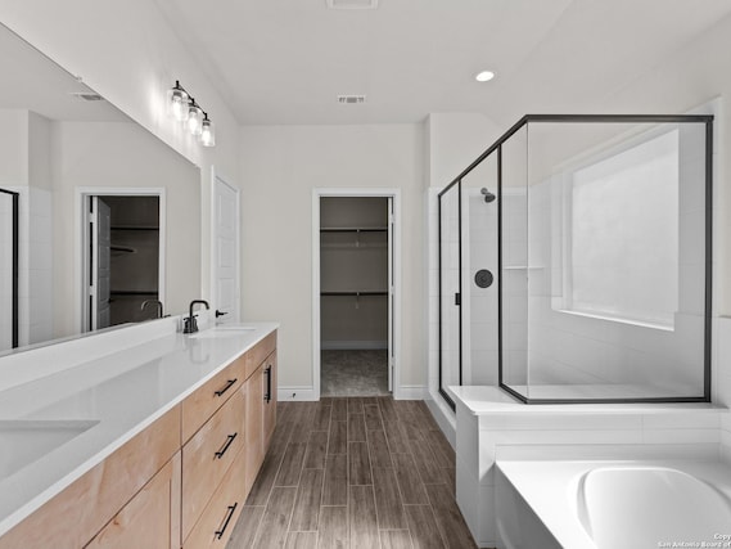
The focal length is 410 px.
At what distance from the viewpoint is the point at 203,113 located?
9.10 feet

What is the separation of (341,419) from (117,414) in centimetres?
260

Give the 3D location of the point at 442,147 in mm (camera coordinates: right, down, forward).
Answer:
(706, -1168, 3804)

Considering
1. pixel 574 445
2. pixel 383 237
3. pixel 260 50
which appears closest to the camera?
pixel 574 445

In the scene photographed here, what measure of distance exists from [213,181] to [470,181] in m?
1.92

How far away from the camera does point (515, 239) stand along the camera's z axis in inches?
83.1

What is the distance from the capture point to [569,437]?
1.83 metres

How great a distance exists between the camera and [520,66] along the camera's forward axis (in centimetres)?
298

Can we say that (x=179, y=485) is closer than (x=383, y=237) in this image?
Yes

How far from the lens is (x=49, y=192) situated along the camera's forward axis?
1403 millimetres

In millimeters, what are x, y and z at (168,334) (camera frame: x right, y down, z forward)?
(-1168, 358, 2428)

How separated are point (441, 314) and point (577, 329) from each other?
55.7 inches

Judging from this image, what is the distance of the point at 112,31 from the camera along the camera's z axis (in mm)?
1824

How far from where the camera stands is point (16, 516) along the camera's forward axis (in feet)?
1.98

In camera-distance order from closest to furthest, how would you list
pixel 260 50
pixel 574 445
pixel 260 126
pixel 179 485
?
1. pixel 179 485
2. pixel 574 445
3. pixel 260 50
4. pixel 260 126

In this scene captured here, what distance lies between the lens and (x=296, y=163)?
4.00 metres

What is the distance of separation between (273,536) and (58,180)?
177 cm

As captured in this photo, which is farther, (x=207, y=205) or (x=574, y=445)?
(x=207, y=205)

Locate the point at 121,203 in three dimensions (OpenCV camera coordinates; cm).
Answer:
(-113, -33, 189)

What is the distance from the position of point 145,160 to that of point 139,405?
1462 millimetres

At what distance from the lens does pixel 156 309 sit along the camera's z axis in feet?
7.45

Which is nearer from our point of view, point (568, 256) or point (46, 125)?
point (46, 125)

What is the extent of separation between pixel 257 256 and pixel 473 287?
208cm
